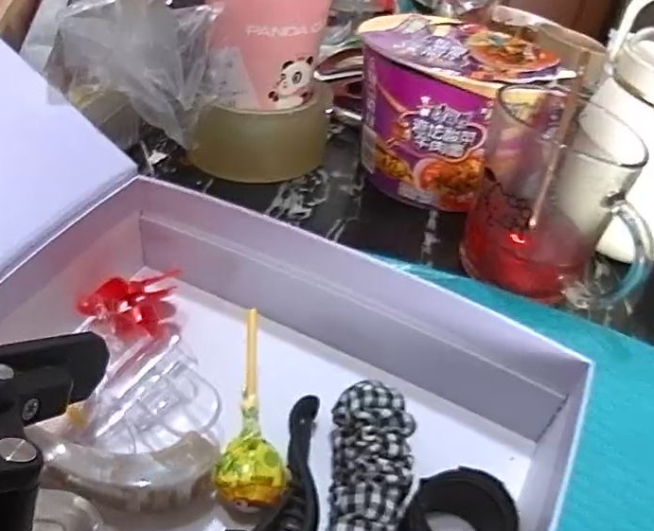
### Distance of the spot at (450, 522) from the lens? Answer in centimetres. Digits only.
19.1

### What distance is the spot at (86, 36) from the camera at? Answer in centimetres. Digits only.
25.9

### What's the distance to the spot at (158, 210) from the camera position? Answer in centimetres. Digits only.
27.5

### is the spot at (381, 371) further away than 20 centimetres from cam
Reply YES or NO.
YES

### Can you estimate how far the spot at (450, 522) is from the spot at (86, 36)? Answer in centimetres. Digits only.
27.4

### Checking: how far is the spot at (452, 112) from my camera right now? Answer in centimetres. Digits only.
33.8

